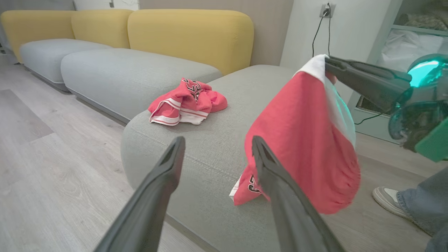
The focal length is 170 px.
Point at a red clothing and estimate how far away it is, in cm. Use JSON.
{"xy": [184, 106], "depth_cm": 43.1}
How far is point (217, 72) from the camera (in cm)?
111.9
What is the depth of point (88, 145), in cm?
91.1
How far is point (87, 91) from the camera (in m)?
1.129
